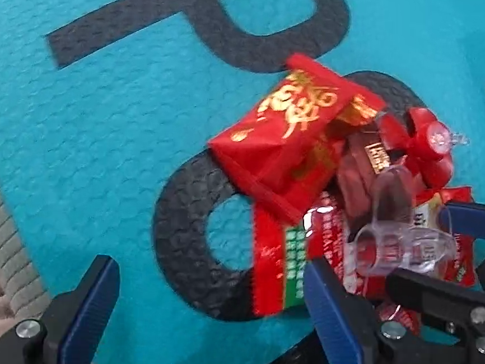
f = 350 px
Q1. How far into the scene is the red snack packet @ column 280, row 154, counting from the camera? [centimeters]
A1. 14.1 cm

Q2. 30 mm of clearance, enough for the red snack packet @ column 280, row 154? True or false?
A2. False

